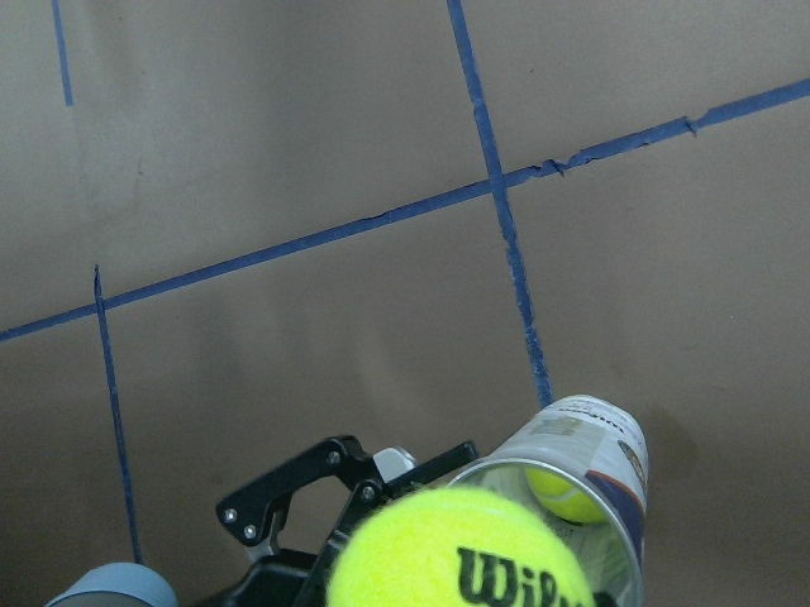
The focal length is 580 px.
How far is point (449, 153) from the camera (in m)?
0.432
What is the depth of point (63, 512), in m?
0.582
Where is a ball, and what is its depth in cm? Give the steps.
Position in the image: (451, 546)
Edge pixels: (346, 546), (566, 546)
Size in pixels = 566 - 346 = 220 px
Real size ≈ 5.4 cm
Distance from the camera = focal length × real size / size in pixels = 580 × 5.4 / 220 = 14.2 cm
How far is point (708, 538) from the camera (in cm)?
36.4
